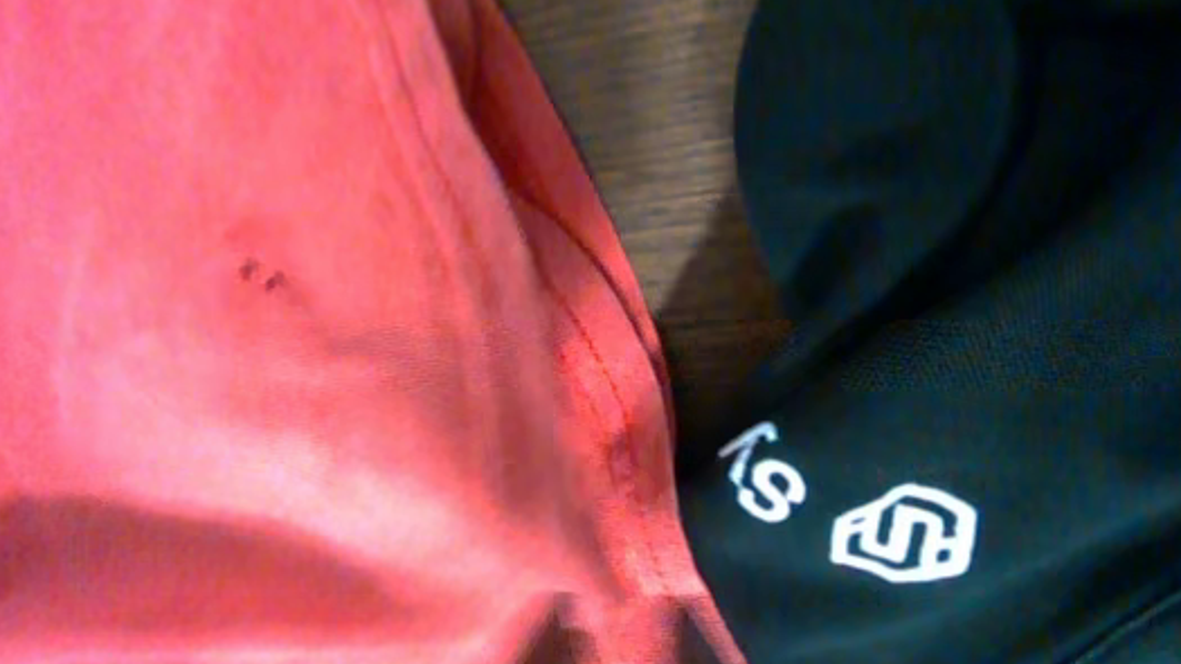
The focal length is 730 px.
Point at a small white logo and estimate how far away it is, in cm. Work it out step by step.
Location: (903, 536)
Opposite edges: (833, 533), (975, 533)
Size in the image = 975 - 833 = 142 px
True size: about 2.2 cm
Depth = focal length * true size / size in the image = 730 * 2.2 / 142 = 11.3 cm
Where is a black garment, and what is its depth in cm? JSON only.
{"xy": [1042, 131], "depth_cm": 10.1}
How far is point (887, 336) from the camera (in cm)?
10.5
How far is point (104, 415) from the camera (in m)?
0.176
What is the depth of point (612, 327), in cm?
14.0
